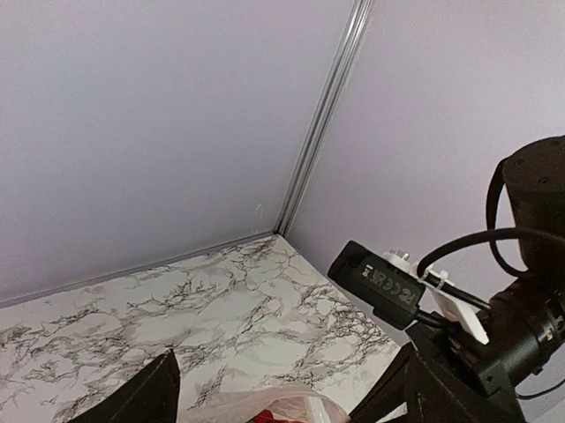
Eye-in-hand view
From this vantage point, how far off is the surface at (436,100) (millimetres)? That's 524 millimetres.
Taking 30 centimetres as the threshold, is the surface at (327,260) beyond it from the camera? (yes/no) yes
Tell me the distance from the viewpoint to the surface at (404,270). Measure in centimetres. Approximately 14.3 centimetres.
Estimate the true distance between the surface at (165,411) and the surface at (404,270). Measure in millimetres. Close to 125 millimetres.
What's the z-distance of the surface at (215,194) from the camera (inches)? 25.6 inches or so.
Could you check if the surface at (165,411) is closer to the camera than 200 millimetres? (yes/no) yes
